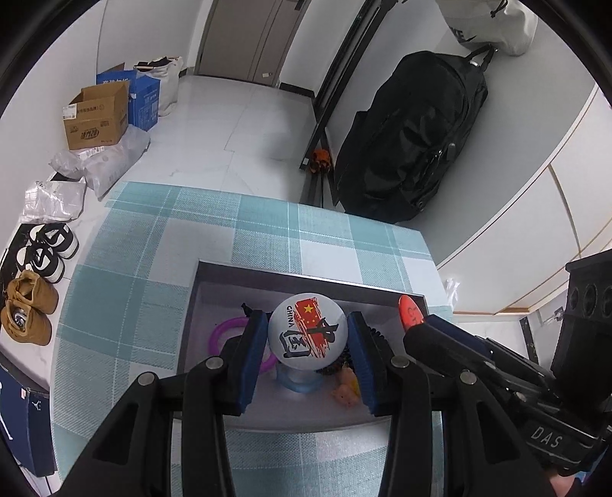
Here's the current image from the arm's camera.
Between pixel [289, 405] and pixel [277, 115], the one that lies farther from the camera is pixel [277, 115].
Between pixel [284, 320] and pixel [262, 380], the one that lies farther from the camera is pixel [262, 380].
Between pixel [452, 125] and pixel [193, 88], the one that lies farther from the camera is pixel [193, 88].
